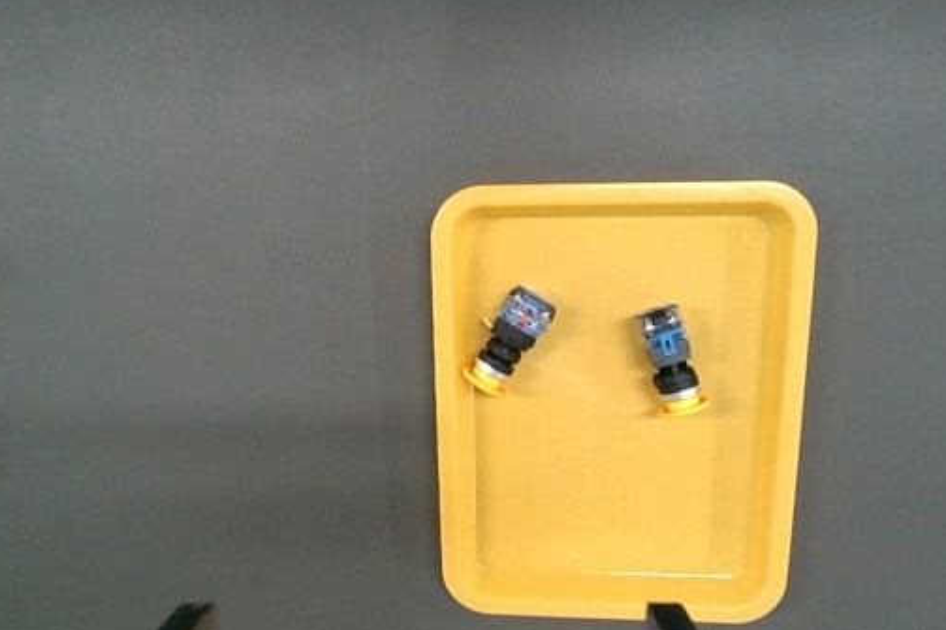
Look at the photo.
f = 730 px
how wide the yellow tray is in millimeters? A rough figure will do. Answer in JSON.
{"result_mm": 266}
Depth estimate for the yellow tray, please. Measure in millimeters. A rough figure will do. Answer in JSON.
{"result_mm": 587}
